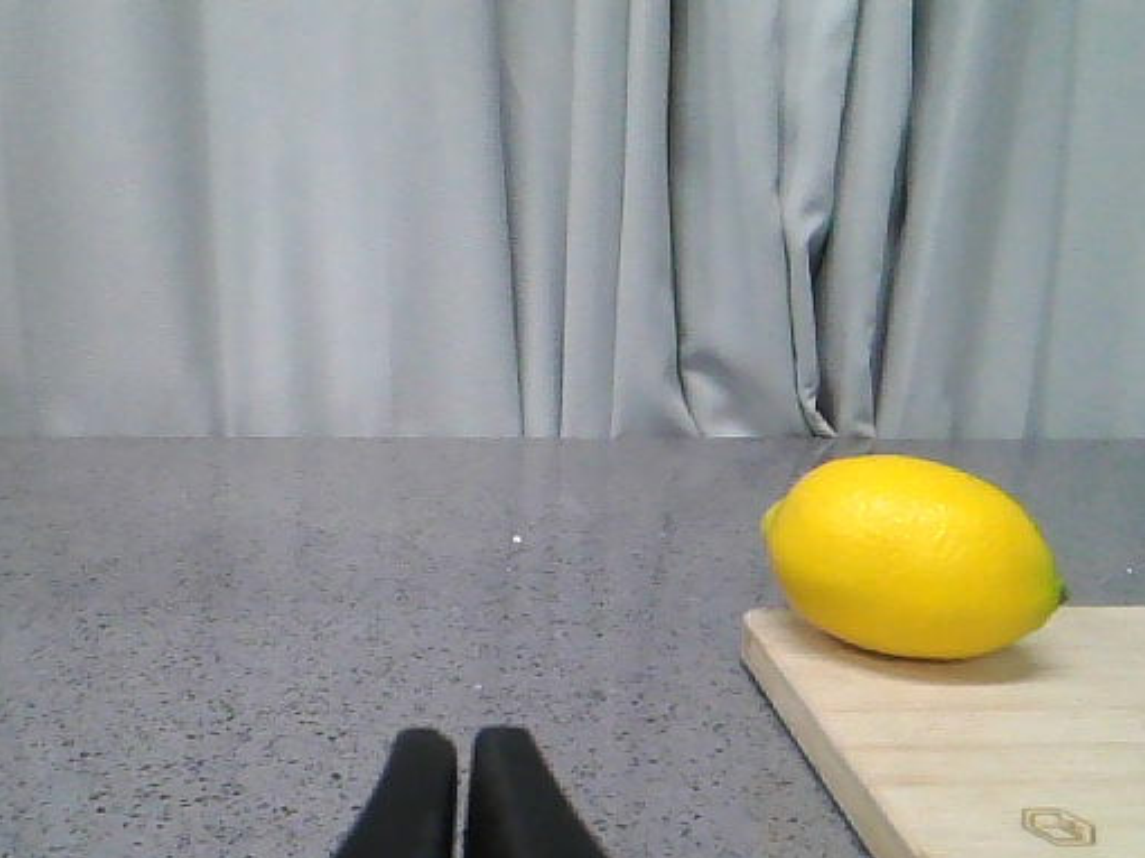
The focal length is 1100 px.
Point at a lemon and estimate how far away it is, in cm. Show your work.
Position in the image: (904, 554)
Endpoints: (914, 458), (914, 655)
Apparent size = 655 - 458 = 197 px
Physical size ≈ 6.3 cm
Distance = focal length * physical size / apparent size = 1100 * 6.3 / 197 = 35.2 cm
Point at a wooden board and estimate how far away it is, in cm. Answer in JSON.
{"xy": [1009, 782], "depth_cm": 29.3}
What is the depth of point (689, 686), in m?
0.38
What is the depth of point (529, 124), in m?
0.68
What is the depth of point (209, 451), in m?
0.68
